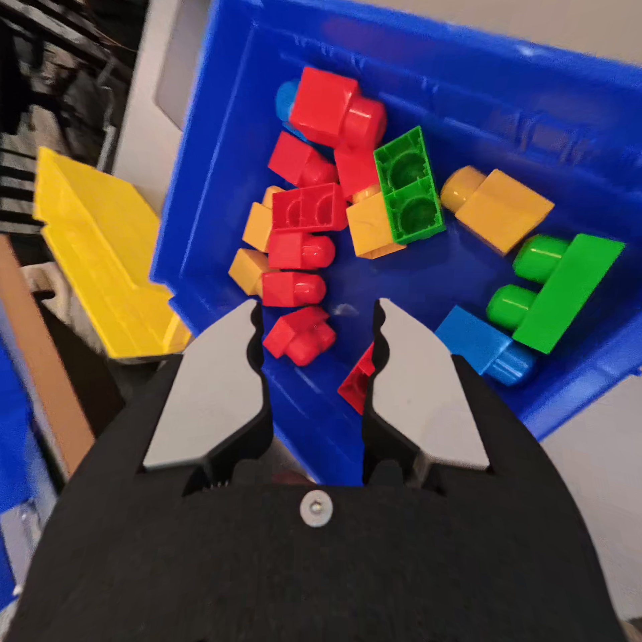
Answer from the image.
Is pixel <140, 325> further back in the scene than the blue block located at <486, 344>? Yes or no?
yes
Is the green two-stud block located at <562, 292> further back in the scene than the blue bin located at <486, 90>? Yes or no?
yes
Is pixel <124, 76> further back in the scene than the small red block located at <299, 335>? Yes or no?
yes
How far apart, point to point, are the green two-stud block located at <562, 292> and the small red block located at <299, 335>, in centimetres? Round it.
17 cm
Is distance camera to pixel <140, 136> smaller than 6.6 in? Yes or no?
no
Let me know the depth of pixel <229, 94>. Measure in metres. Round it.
0.20 m
